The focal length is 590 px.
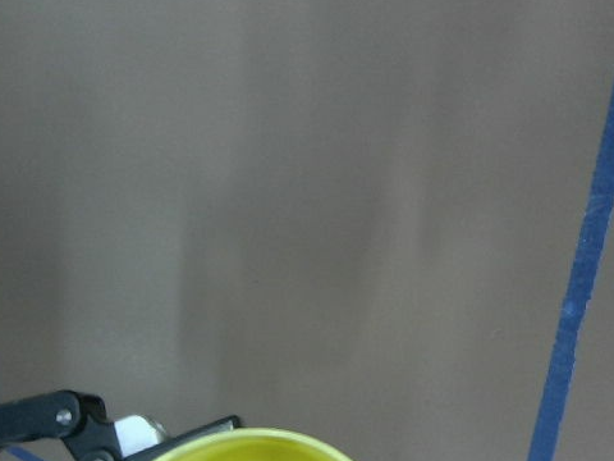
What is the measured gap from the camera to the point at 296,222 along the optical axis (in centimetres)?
30.3

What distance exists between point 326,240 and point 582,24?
14.6cm

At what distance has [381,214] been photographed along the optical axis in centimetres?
28.0

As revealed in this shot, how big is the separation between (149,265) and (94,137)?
0.09 metres

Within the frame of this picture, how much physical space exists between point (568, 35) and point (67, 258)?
12.59 inches

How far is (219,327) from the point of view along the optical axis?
1.109ft

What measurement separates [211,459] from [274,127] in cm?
17.6

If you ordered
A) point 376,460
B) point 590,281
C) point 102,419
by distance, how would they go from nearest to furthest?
point 102,419 → point 590,281 → point 376,460

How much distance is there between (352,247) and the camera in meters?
0.29

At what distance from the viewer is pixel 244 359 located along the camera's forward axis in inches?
13.12

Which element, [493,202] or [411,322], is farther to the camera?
[411,322]

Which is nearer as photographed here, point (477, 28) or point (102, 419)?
point (102, 419)

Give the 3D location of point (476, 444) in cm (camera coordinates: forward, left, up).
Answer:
(27.6, -7.9, -10.0)

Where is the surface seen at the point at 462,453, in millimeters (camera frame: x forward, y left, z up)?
(280, -74, -106)

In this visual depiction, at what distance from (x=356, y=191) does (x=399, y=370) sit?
0.295 feet

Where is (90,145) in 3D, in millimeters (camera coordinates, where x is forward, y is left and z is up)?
(363, 133, 52)

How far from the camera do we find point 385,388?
294mm

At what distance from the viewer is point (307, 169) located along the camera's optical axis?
295 mm

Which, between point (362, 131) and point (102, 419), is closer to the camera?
point (102, 419)

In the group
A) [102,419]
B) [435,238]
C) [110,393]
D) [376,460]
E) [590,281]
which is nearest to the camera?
[102,419]

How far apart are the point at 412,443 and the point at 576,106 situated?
17.4cm

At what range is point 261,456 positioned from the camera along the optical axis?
178 millimetres

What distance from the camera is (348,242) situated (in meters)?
0.29
